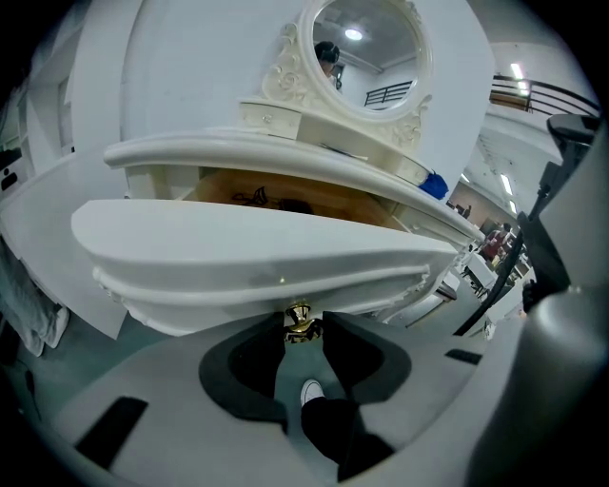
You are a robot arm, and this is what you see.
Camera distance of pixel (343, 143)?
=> 443 mm
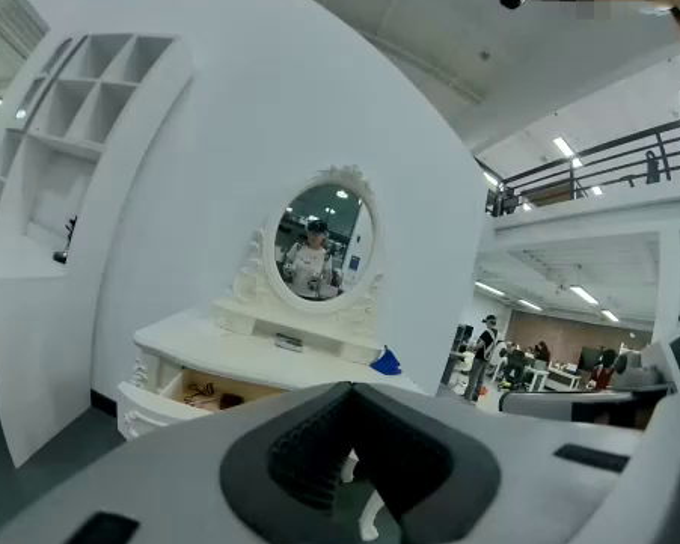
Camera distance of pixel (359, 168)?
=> 1084 mm
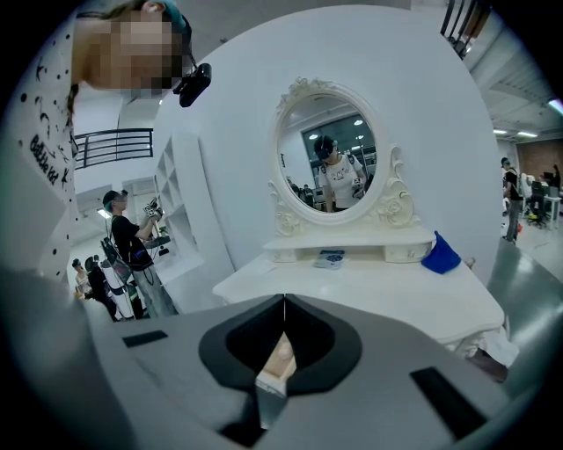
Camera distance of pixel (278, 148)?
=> 634 mm
